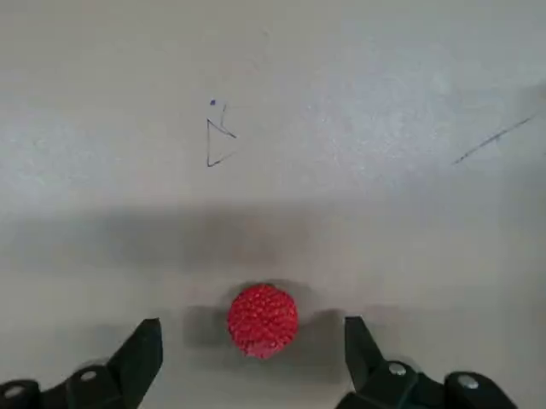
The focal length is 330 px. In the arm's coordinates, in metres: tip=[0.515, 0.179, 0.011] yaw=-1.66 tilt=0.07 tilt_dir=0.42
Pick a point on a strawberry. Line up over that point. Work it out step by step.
Strawberry: pixel (263, 319)
Where the gripper would land: (256, 321)
Error right in the image ≈ 0.004 m
Error up in the image ≈ 0.006 m
Image right, in the arm's axes = (cos(yaw), sin(yaw)) = (cos(-1.66), sin(-1.66)) = (-0.089, -0.996)
Image up, in the arm's axes = (-sin(yaw), cos(yaw)) = (0.996, -0.089)
Move = error right × image right + error up × image up = 0.004 × (-0.089, -0.996) + 0.006 × (0.996, -0.089) = (0.006, -0.005) m
New position = tip + move = (0.515, 0.179) + (0.006, -0.005) = (0.521, 0.174) m
Length of the move = √(0.006² + (-0.005)²) = 0.008 m
Lined up to begin with (within 0.02 m)? 0.008 < 0.02, so yes
